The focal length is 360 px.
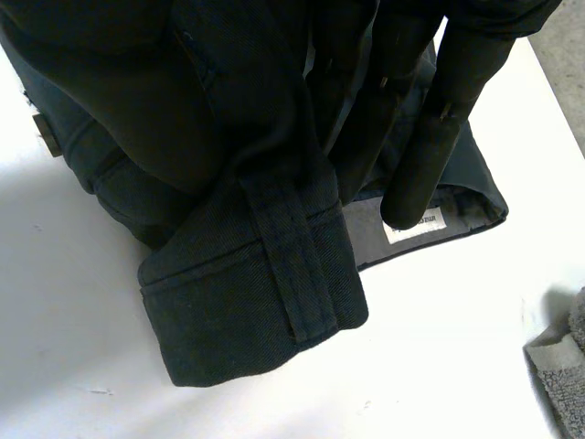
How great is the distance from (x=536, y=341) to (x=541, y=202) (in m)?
0.178

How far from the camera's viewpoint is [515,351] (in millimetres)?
293

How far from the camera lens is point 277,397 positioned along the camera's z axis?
0.171 metres

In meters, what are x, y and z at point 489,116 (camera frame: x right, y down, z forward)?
(0.225, -0.112, 0.402)

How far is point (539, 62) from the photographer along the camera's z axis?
1.914 ft

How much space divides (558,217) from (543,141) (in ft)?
0.379

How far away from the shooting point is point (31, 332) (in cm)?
12.7

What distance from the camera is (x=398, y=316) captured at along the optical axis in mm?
230

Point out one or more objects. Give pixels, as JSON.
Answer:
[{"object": "white label", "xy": [426, 225]}]

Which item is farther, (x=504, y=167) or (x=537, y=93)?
(x=537, y=93)

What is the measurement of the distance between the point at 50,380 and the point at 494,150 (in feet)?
1.379

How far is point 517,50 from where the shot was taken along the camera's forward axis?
1.753 ft

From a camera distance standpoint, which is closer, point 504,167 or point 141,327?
point 141,327

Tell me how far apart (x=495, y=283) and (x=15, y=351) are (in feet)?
1.076

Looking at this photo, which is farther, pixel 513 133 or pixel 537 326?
pixel 513 133

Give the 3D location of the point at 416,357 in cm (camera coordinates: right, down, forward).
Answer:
(8.1, 9.0, 22.9)

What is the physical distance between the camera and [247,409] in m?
0.162

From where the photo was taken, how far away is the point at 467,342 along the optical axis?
0.858ft
